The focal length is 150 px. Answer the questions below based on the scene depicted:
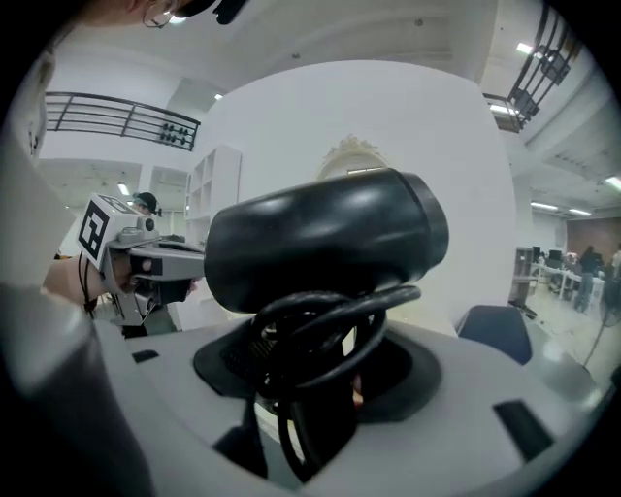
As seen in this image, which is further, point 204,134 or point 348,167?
point 204,134

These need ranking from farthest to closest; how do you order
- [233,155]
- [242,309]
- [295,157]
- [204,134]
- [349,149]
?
[204,134], [233,155], [295,157], [349,149], [242,309]

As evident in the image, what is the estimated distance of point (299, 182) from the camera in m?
0.834

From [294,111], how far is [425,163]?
946 millimetres

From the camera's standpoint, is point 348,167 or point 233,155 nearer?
point 348,167

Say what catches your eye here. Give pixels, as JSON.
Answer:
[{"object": "hair dryer", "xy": [325, 239]}]

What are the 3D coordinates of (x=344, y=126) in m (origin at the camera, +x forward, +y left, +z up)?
(0.652, -0.174, 0.647)

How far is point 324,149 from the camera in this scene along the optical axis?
72.9 cm

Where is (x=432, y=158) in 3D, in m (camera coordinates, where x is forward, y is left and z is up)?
(0.466, -0.510, 0.375)

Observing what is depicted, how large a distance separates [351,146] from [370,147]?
9.2 cm

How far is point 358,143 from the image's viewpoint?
60.7cm

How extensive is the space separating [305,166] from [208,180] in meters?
0.980

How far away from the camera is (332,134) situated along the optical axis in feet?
2.285

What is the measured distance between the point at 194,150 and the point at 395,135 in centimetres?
353.0

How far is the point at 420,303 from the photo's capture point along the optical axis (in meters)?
0.511

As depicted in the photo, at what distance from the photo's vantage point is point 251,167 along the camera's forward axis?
110.7 centimetres

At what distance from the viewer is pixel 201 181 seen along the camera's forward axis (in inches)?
48.18

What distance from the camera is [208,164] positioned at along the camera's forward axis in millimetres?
1131
